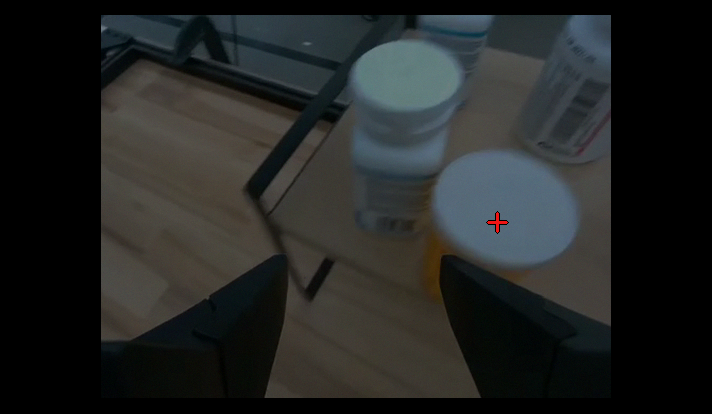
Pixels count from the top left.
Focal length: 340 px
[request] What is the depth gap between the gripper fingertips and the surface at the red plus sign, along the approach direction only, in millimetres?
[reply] roughly 6 millimeters
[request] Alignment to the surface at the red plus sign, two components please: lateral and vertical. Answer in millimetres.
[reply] 42 millimeters to the right, 13 millimeters up
